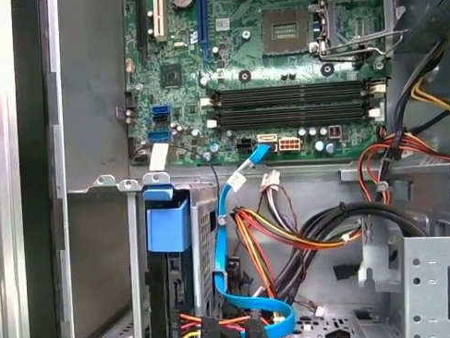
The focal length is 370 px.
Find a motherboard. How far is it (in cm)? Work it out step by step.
Pixel: (234, 68)
Endpoints: (125, 67), (387, 67)
Span in pixels = 387 - 125 = 262 px
Real span ≈ 24.3 cm
Distance = focal length · real span / span in pixels = 370 · 24.3 / 262 = 34.3 cm
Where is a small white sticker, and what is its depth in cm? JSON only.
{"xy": [237, 179], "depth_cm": 29.8}
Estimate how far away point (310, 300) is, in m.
0.36
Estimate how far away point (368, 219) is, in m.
0.29
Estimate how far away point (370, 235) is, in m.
0.29
